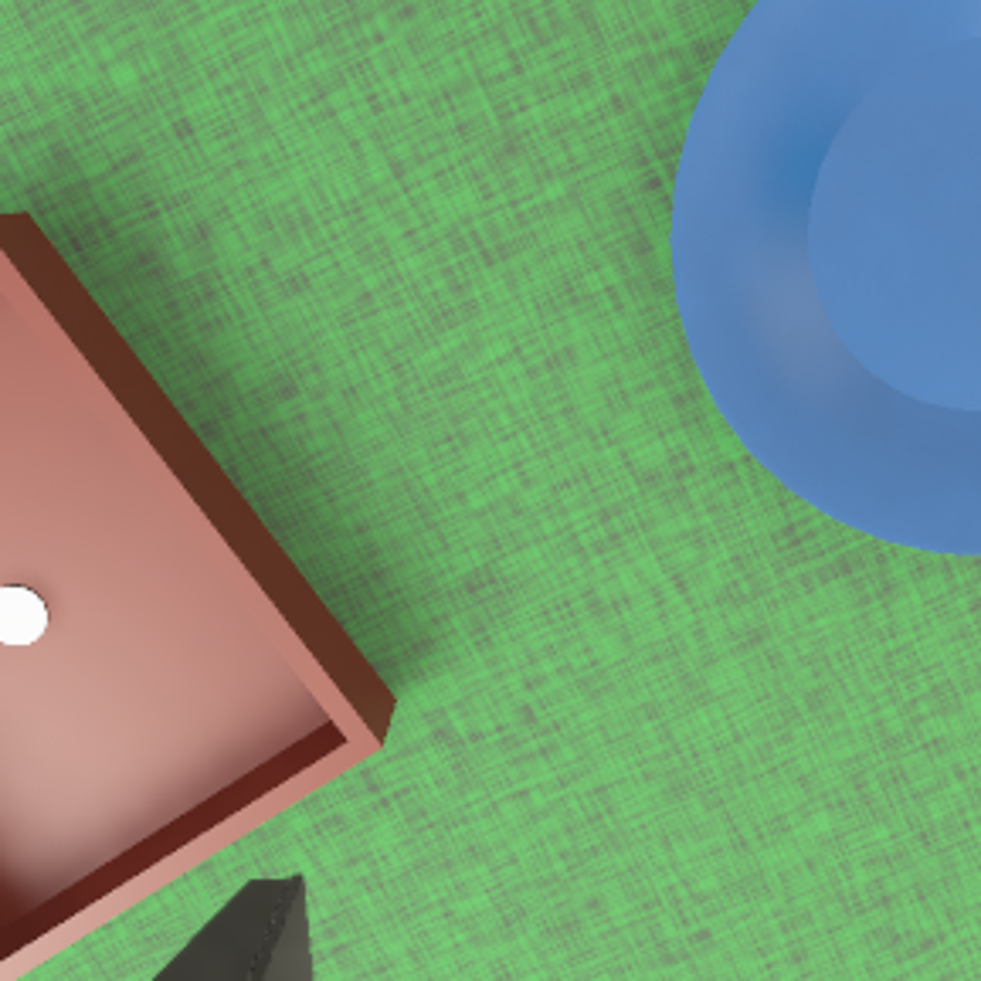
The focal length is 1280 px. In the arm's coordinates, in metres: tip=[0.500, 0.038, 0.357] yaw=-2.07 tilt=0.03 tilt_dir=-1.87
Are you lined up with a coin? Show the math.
Coin: at (15, 616)
Going straight down, the gripper lands at: (617, 380)
Offset right in the picture: about -0.192 m
Offset up in the picture: about -0.066 m
Picture right, in the arm's axes = (cos(yaw), sin(yaw)) = (cos(-2.07), sin(-2.07)) = (-0.479, -0.878)
Picture up, in the arm's axes = (-sin(yaw), cos(yaw)) = (0.878, -0.479)
Move = offset right * picture right + offset up * picture up = -0.192 * (-0.479, -0.878) + (-0.066) * (0.878, -0.479) = (0.034, 0.200) m
Target = tip + move = (0.500, 0.038) + (0.034, 0.200) = (0.534, 0.238) m
Length of the move = sqrt(0.034^2 + 0.200^2) = 0.203 m
Lined up (within 0.02 m)? 0.203 >= 0.02, so no
